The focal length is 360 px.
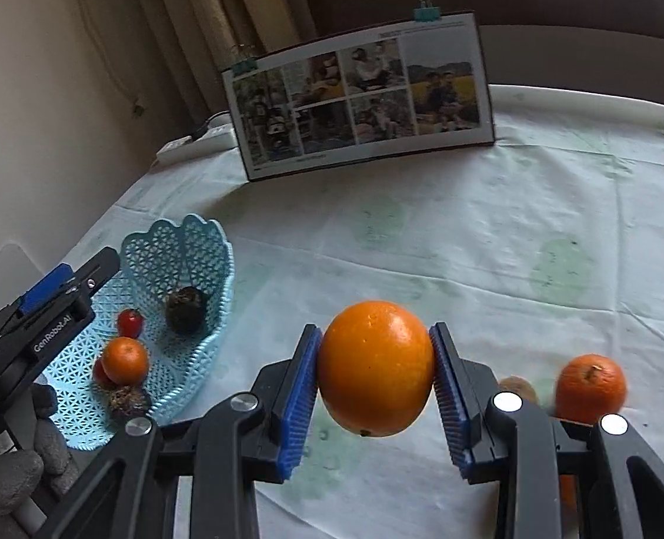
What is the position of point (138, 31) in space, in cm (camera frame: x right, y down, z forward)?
(-54.2, -60.8, 70.6)

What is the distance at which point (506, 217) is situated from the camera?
25.8cm

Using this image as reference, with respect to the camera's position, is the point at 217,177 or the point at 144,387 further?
the point at 217,177

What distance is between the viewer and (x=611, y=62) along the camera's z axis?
0.428 m

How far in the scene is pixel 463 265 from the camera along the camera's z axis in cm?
24.2

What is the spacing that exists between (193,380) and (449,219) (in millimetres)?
220

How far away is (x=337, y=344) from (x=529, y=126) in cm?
35.8

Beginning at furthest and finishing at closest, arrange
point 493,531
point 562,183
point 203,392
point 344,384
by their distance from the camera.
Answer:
point 562,183, point 203,392, point 493,531, point 344,384

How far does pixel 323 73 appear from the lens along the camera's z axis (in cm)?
34.4

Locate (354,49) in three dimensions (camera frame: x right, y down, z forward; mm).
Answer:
(18, -226, 322)

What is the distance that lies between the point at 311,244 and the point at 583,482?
274 mm

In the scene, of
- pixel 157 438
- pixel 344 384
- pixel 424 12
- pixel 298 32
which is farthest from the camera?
pixel 298 32

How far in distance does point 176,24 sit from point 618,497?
40.55 inches

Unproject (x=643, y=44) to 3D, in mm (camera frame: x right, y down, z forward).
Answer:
(543, -395, 364)

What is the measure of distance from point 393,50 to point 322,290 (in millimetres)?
248

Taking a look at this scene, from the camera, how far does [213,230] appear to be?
27.5cm

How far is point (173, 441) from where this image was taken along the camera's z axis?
7.4 centimetres

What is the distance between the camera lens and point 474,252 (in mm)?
246

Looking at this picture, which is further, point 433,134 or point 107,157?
point 107,157

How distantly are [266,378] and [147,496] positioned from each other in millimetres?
47

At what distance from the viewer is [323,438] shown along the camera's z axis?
190mm

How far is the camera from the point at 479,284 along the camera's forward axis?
22.6cm

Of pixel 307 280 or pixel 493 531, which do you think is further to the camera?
pixel 307 280
